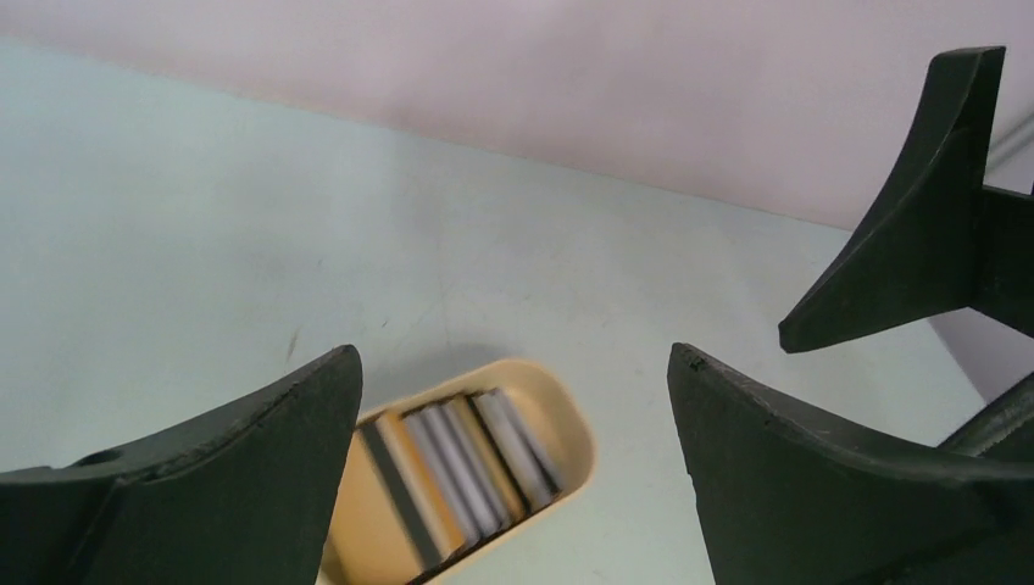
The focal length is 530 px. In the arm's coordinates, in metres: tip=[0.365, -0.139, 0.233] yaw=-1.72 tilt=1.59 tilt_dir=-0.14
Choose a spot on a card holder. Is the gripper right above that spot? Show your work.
Card holder: pixel (411, 530)
Going straight down, the gripper lands at: (398, 535)
Error right in the image ≈ 0.006 m
Error up in the image ≈ 0.002 m
Image right, in the arm's axes = (cos(yaw), sin(yaw)) = (cos(-1.72), sin(-1.72)) = (-0.149, -0.989)
Image up, in the arm's axes = (-sin(yaw), cos(yaw)) = (0.989, -0.149)
Move = error right × image right + error up × image up = 0.006 × (-0.149, -0.989) + 0.002 × (0.989, -0.149) = (0.001, -0.006) m
Target = tip + move = (0.365, -0.139) + (0.001, -0.006) = (0.366, -0.145) m
Distance to move = √(0.001² + (-0.006)²) = 0.006 m
Lined up (within 0.02 m)? 0.006 < 0.02, so yes
